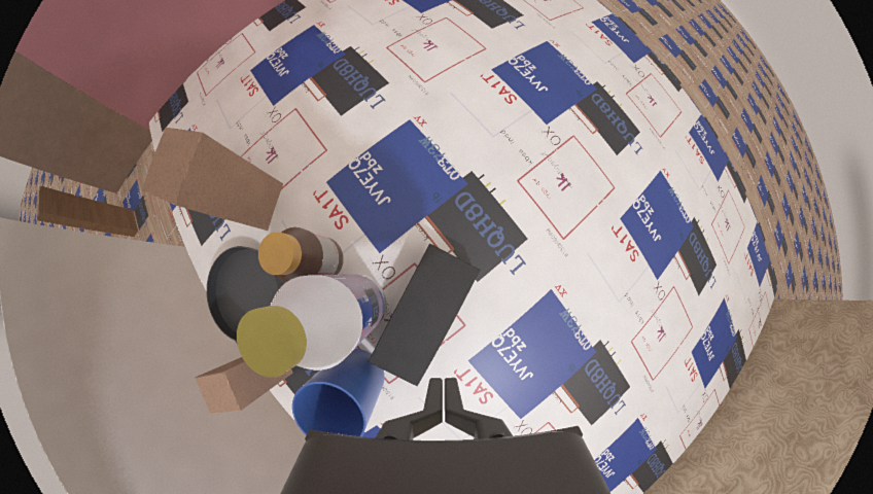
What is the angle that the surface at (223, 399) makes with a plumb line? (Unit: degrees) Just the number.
90

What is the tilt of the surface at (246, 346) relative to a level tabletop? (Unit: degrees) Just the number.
0

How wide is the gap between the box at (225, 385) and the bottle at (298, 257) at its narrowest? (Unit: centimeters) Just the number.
8

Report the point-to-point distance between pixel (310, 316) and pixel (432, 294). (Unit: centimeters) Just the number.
12

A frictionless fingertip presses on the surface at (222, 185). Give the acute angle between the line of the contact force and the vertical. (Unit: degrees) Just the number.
90

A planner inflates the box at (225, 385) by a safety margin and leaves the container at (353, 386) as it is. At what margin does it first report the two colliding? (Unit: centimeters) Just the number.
4

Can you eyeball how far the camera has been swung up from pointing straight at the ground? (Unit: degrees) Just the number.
5

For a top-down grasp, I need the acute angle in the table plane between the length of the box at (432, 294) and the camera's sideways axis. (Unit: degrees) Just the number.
62

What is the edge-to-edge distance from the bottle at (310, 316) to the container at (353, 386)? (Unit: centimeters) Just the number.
2

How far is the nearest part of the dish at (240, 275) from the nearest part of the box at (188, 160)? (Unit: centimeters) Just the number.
2

